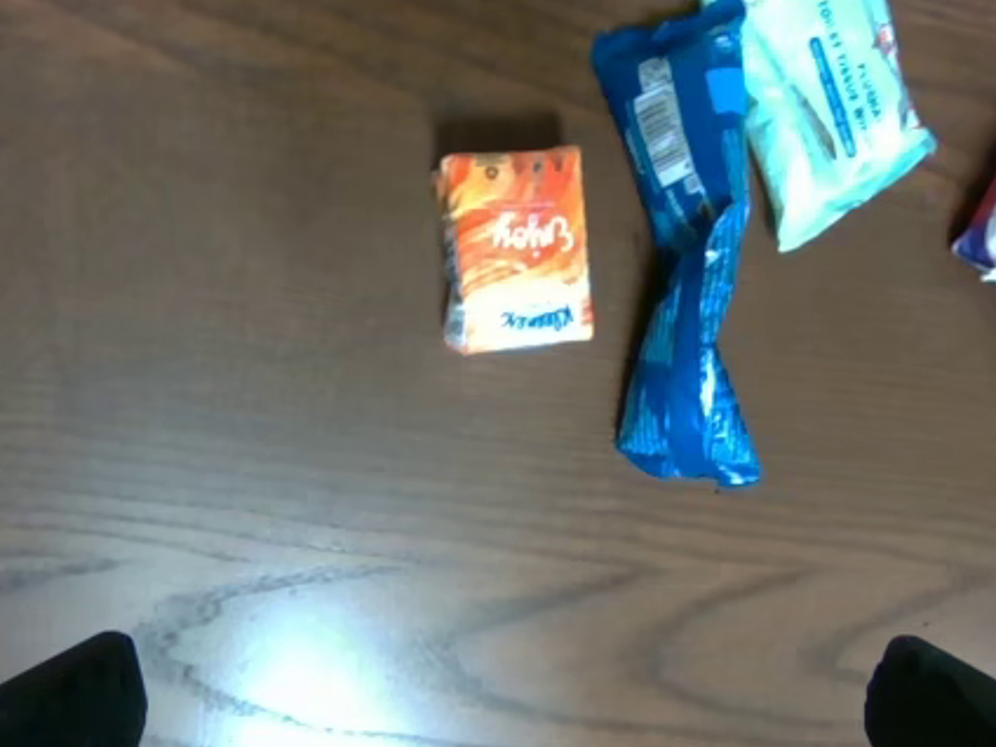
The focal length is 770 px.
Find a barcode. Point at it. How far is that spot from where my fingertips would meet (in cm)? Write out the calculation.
Where the fingertips would meet: pixel (494, 678), depth ≈ 9.5 cm
Barcode: pixel (661, 120), depth ≈ 29.1 cm
Ahead = object depth - fingertip depth = 29.1 - 9.5 = 19.6 cm
Right of the fingertips ≈ 6.2 cm
Down from the fingertips ≈ -14.3 cm
Total distance = sqrt(ahead^2 + right^2 + down^2) = sqrt(19.6^2 + 6.2^2 + (-14.3)^2) = 25.0 cm
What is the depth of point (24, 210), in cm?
26.6
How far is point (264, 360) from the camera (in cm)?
29.4
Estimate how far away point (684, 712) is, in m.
0.362
